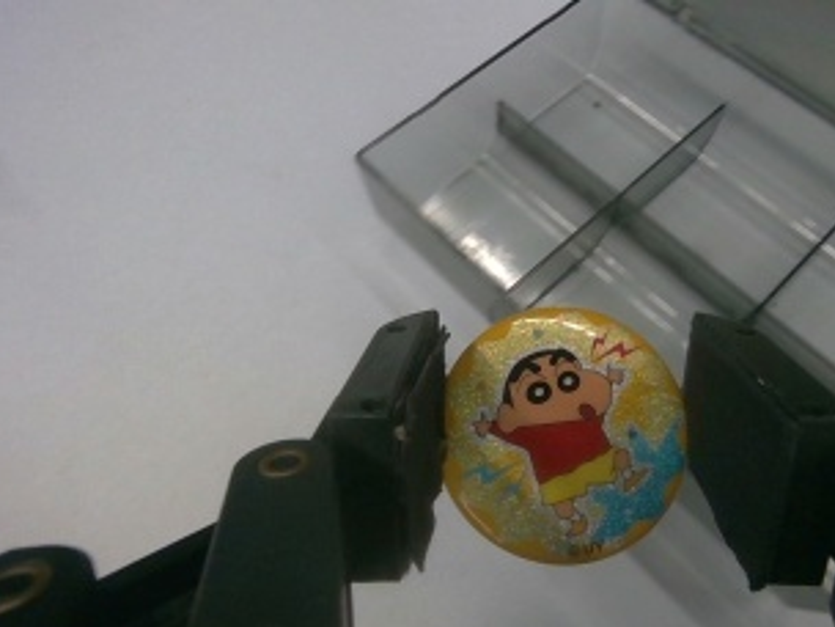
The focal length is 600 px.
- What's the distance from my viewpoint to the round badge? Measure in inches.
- 3.4 inches
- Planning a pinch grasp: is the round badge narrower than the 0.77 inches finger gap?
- nope
